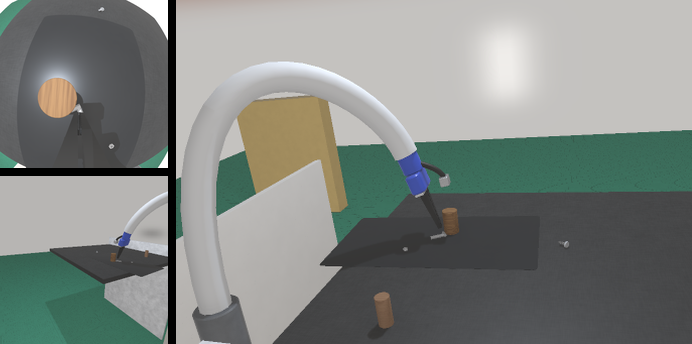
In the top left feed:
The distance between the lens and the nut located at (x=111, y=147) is 12.2 centimetres.
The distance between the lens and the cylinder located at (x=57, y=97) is 7.0 centimetres.
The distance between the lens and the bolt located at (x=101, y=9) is 17.7 centimetres.
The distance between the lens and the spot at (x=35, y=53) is 13.4 centimetres.
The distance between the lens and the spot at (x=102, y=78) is 14.4 centimetres.
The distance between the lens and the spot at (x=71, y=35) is 15.1 centimetres.
